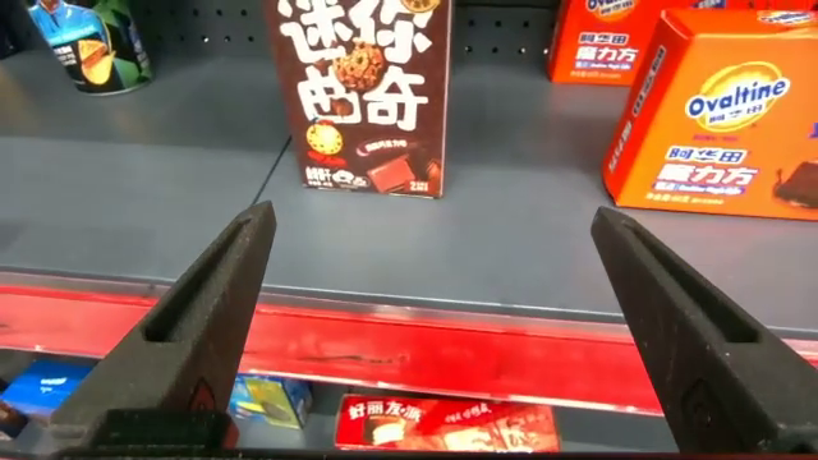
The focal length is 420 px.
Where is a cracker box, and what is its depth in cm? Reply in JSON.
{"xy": [359, 49], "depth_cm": 19.9}
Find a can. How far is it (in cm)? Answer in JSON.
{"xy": [86, 27], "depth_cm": 32.9}
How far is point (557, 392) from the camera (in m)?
0.20
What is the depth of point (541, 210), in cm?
24.2
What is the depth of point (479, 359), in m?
0.20
